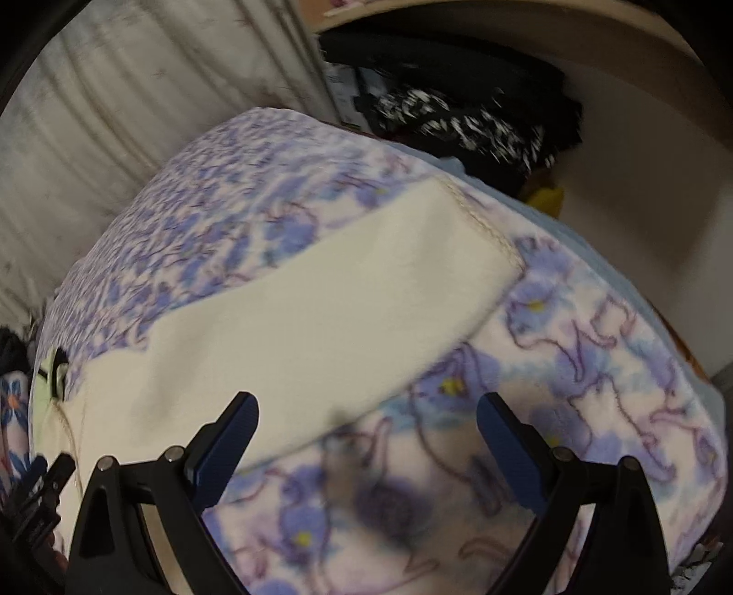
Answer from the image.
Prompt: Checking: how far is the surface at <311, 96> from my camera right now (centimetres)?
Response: It's about 81.4cm away.

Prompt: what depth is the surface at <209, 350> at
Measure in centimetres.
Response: The camera is 22.6cm from the surface at <209, 350>.

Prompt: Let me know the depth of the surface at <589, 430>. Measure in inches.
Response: 4.3in, roughly.

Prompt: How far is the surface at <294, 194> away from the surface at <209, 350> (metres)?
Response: ~0.205m

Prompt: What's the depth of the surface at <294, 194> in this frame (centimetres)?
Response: The camera is 31.0cm from the surface at <294, 194>.

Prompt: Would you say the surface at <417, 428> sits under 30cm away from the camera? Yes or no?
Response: yes

